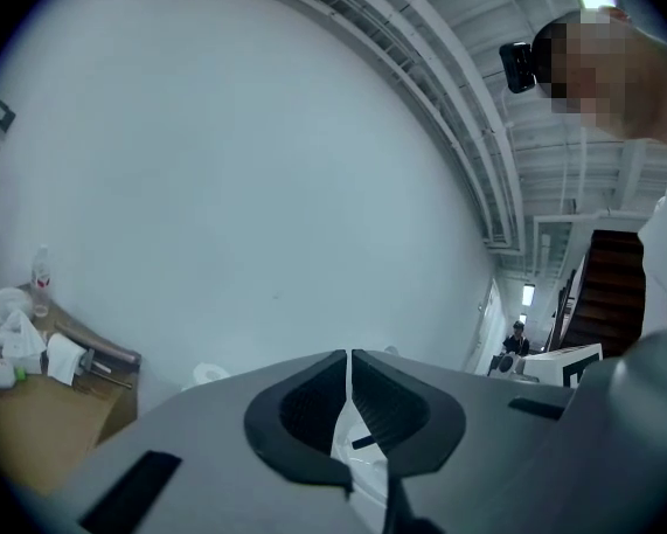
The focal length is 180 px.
1. What's the camera depth reading for point column 499, row 231?
150.6 cm.
2. Tell me the distance from the viewpoint to point column 270, row 163.
57.3 cm.
3. what's the gap in depth from point column 270, row 341 to point column 379, row 166
17.8 cm.
